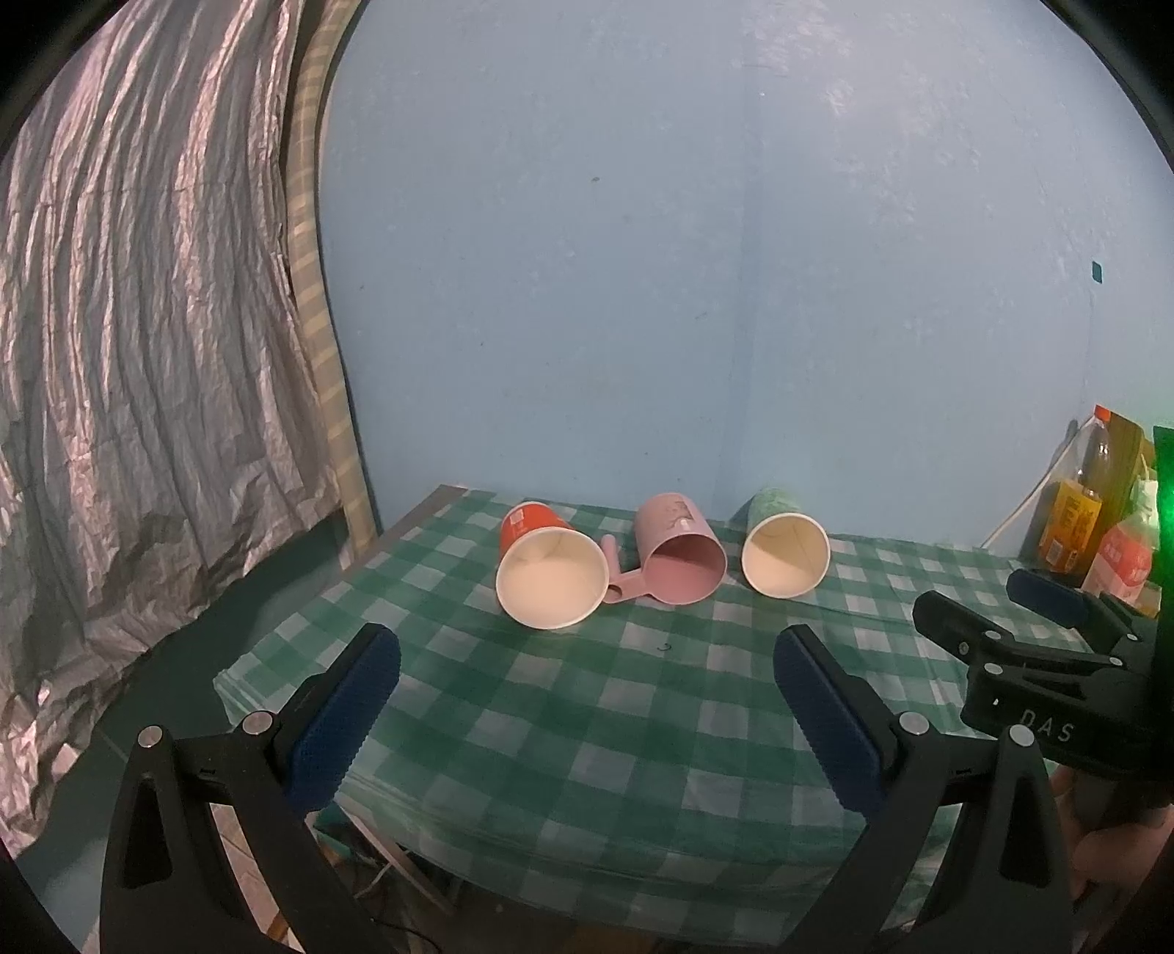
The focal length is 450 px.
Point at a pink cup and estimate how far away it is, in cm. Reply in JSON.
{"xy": [682, 558], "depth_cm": 42.3}
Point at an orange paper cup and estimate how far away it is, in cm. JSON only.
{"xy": [552, 571], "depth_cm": 39.1}
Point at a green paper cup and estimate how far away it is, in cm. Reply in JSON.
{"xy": [784, 551], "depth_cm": 44.0}
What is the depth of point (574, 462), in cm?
55.4
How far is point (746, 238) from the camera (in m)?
0.405
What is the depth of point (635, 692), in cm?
30.0
